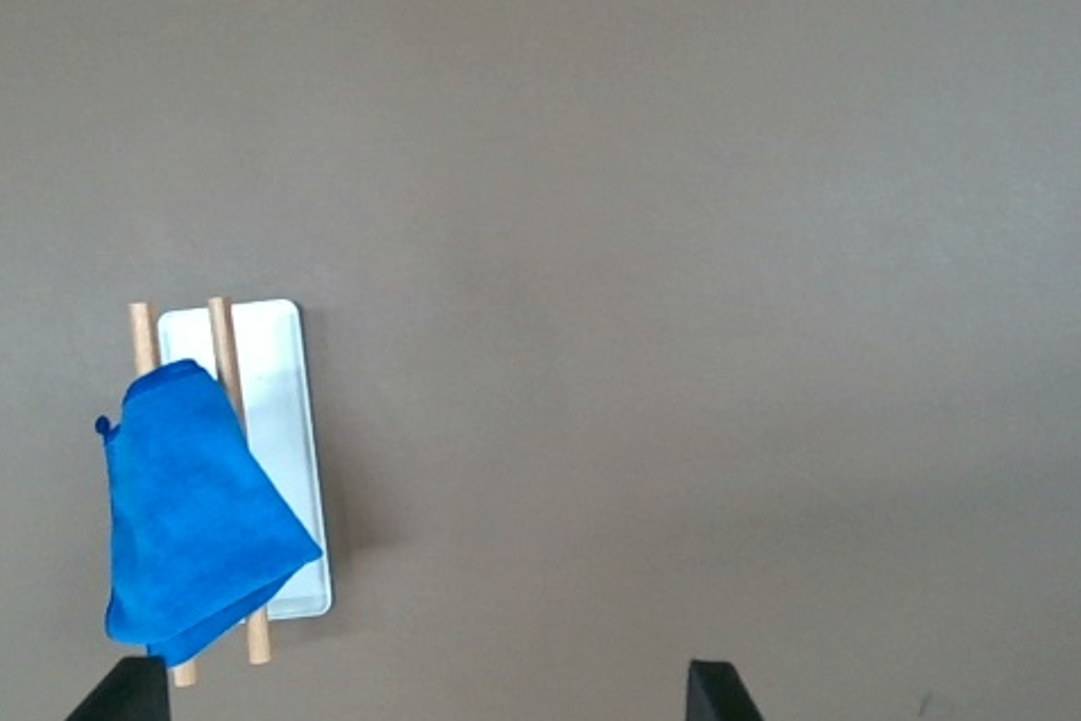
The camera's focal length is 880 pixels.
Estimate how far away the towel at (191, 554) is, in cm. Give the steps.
True size: about 14.1 cm
Endpoints: (115, 427), (233, 623)
Size in pixels = sqrt((233 - 115)^2 + (623 - 427)^2) = 229 px
Distance = focal length * true size / size in pixels = 880 * 14.1 / 229 = 54.2 cm
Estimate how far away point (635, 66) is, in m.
0.67
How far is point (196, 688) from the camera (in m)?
0.68
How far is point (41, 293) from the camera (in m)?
0.67
